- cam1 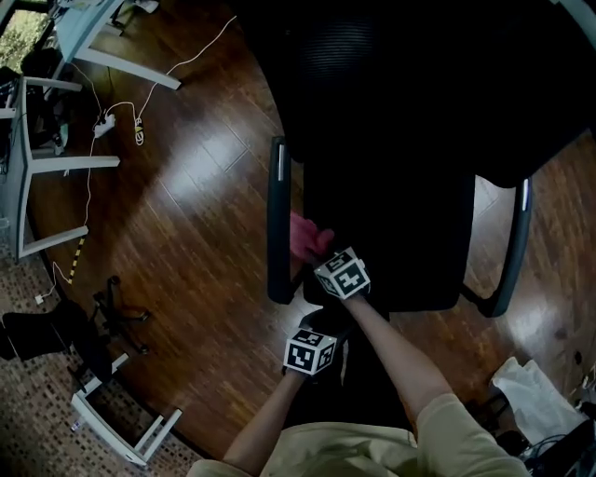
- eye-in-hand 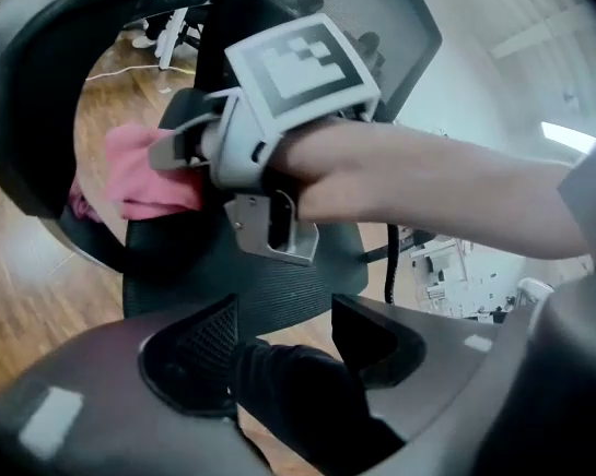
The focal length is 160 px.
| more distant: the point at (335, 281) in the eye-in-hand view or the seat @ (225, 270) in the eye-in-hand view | The point at (335, 281) in the eye-in-hand view. |
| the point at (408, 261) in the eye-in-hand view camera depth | 221.6 cm. |
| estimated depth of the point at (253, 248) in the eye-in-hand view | 13.0 cm. |
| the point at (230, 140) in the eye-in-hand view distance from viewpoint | 8.8 cm. |
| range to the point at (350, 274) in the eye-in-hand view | 35.0 cm. |
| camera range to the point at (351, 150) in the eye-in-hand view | 9.3 cm. |
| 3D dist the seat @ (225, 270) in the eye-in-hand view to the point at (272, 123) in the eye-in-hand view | 17.4 cm. |
